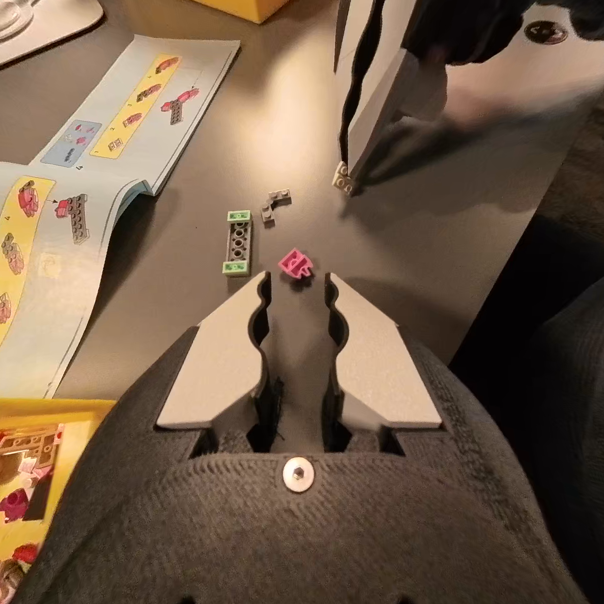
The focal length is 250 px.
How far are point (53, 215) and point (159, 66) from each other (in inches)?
7.88

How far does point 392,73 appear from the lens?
5.29 inches

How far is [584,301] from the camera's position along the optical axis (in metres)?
0.197

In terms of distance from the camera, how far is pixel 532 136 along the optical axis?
19.1cm

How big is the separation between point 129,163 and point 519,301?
39.1 cm

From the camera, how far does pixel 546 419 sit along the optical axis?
0.550 feet

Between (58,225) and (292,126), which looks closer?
(58,225)

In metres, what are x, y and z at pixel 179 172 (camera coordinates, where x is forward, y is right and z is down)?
(0.207, -0.100, -0.106)

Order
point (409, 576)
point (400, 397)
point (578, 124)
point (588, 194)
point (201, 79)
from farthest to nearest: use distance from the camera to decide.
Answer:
point (588, 194)
point (201, 79)
point (578, 124)
point (400, 397)
point (409, 576)

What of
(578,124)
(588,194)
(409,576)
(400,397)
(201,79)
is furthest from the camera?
(588,194)

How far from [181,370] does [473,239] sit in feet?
0.606

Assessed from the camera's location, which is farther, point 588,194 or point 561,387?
point 588,194

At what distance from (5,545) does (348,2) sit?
1.179 ft

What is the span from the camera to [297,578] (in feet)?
0.126

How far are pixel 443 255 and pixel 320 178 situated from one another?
0.105 m

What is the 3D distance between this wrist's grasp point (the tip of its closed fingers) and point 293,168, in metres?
0.101

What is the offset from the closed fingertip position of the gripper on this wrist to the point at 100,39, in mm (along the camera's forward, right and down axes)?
(130, -225, -277)

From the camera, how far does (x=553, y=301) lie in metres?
0.254

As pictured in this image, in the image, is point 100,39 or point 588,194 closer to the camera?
point 100,39

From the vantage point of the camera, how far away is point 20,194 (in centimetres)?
17.5

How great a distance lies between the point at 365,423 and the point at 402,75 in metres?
0.170

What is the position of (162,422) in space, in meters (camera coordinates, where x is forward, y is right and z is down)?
(0.063, -0.035, 0.030)

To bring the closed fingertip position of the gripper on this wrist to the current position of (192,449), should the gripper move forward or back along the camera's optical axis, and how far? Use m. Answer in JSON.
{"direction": "back", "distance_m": 0.095}

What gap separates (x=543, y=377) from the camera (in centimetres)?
18.7

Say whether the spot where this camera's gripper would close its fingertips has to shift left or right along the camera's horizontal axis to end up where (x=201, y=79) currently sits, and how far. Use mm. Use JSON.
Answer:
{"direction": "left", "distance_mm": 97}

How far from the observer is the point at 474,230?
169mm

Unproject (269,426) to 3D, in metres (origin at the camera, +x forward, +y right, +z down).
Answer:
(0.139, -0.018, 0.068)
